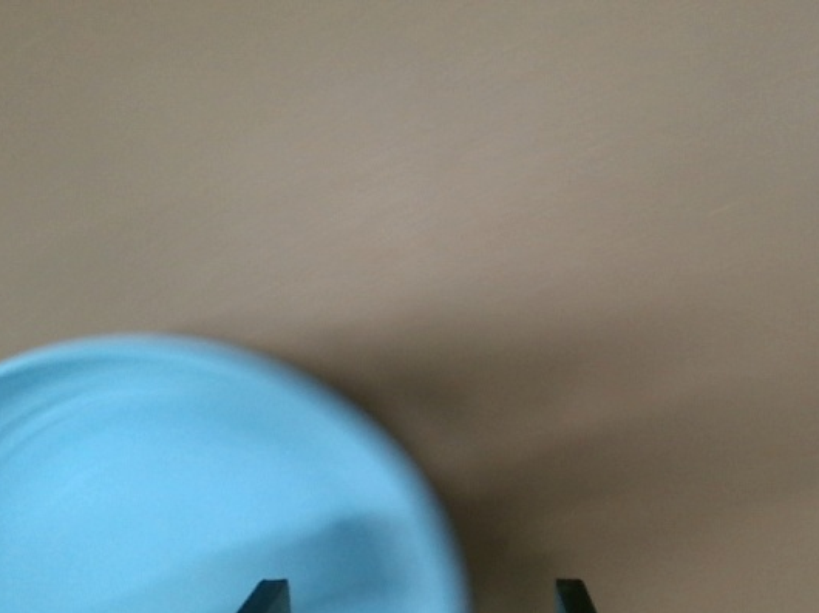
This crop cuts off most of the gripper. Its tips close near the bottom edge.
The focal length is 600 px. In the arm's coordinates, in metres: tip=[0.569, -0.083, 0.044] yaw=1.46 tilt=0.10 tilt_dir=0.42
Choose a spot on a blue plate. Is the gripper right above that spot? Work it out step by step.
Blue plate: pixel (147, 477)
Going straight down, the gripper lands at: (422, 553)
Offset right in the picture ≈ -0.092 m
Offset up in the picture ≈ 0.023 m
Picture right, in the arm's axes = (cos(yaw), sin(yaw)) = (cos(1.46), sin(1.46)) = (0.111, 0.994)
Picture up, in the arm's axes = (-sin(yaw), cos(yaw)) = (-0.994, 0.111)
Move = offset right × picture right + offset up × picture up = -0.092 × (0.111, 0.994) + 0.023 × (-0.994, 0.111) = (-0.033, -0.089) m
Target = tip + move = (0.569, -0.083) + (-0.033, -0.089) = (0.536, -0.172) m
Distance to move = √((-0.033)² + (-0.089)²) = 0.095 m
Lined up (within 0.02 m)? 0.095 ≥ 0.02, so no
